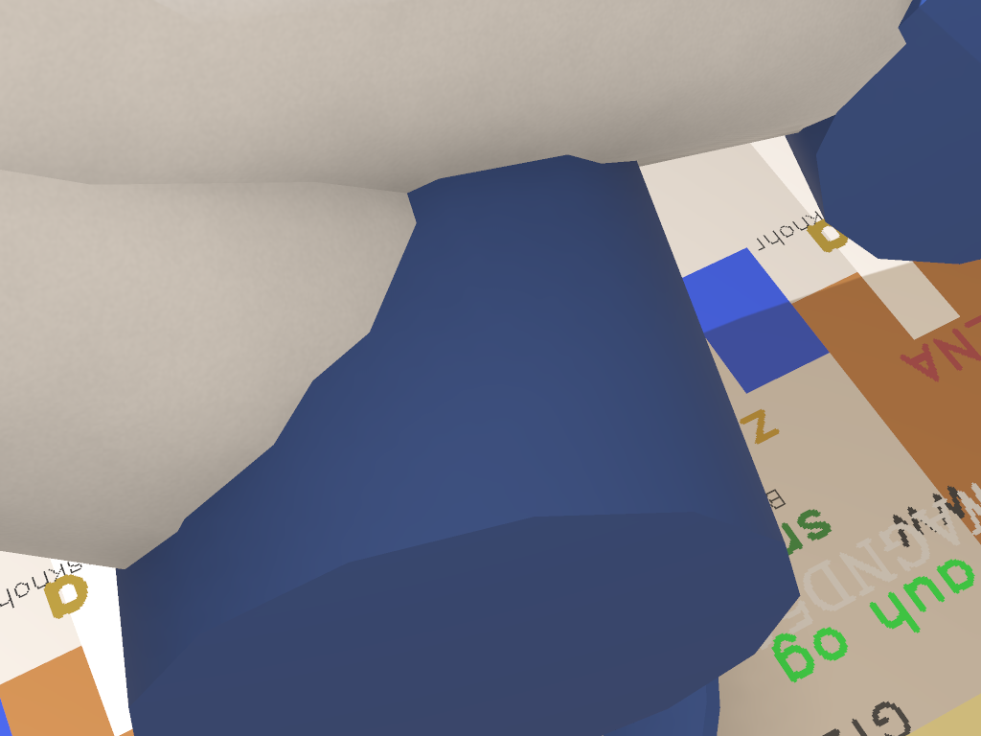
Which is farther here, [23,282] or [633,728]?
[633,728]

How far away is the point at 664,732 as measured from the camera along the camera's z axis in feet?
1.221

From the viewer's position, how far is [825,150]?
0.867ft

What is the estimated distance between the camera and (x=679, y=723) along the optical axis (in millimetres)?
373

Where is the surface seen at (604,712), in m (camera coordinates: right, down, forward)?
(0.021, 0.062, 0.245)

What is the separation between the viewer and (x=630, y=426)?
0.185 metres

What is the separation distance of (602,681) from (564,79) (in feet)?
0.332

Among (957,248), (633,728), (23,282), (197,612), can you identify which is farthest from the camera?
(633,728)

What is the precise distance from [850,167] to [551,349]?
11.0 centimetres

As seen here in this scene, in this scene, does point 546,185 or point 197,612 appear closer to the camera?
point 197,612

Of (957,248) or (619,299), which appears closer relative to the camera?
(619,299)

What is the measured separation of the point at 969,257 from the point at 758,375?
0.539 feet

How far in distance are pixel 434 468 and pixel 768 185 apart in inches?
14.45

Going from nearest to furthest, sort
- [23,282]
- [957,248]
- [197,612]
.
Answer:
[23,282] → [197,612] → [957,248]

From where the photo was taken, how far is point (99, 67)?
0.153m

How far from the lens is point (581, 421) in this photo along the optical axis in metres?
0.183

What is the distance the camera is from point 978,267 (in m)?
0.489

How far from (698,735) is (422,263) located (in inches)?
8.78

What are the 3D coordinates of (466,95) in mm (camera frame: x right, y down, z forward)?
(-3, -38, 187)

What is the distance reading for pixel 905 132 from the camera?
26.5 centimetres

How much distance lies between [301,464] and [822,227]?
14.24 inches

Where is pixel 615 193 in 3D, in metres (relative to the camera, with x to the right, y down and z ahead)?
(0.020, -0.029, 0.221)

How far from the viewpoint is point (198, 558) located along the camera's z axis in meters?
0.182
